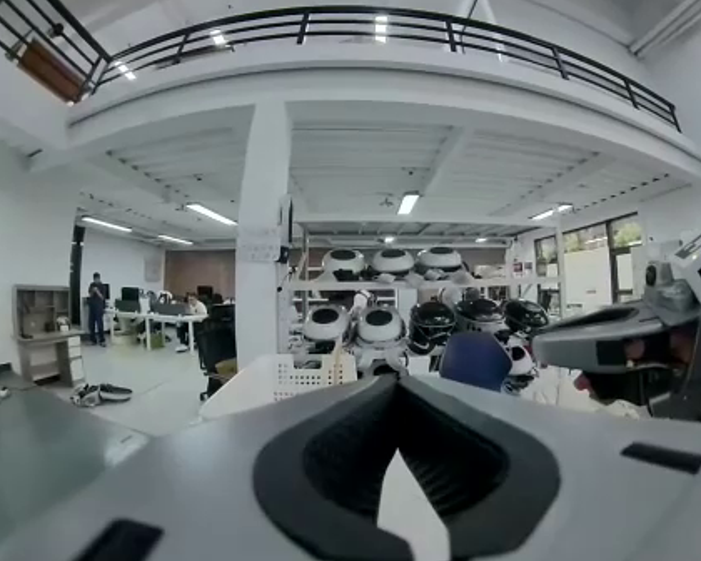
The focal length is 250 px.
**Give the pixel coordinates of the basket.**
301,373

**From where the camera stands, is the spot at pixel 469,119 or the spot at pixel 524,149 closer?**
The spot at pixel 469,119

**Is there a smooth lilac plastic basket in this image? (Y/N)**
N

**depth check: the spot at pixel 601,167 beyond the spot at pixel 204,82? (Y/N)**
Y

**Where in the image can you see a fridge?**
Not in frame

